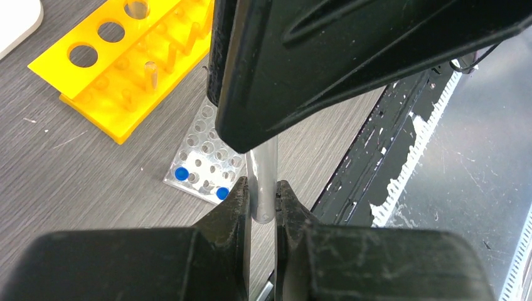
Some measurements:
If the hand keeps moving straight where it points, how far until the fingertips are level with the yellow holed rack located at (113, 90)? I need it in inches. 6.3
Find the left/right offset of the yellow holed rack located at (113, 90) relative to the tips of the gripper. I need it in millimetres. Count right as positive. -165
